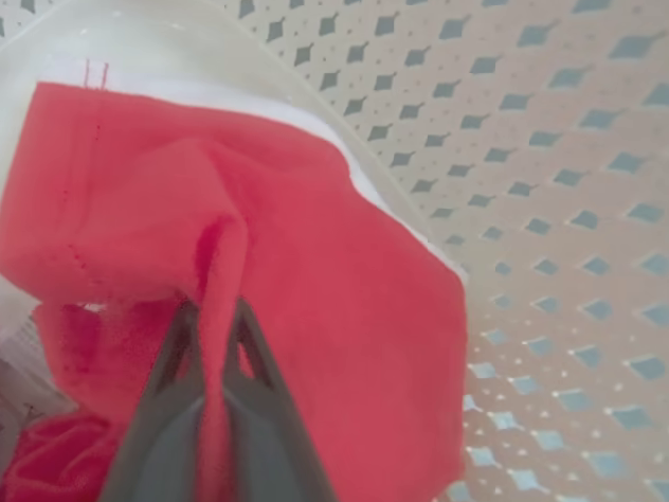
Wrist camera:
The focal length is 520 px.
Estimate the camera's range to the point at (67,42). No need to be exact.
193 mm

please estimate depth for the point at (52,32)
No need to be exact.
190 mm

Checking: how far is the point at (55,39) from my camera right now? No need to be exact.
192 mm

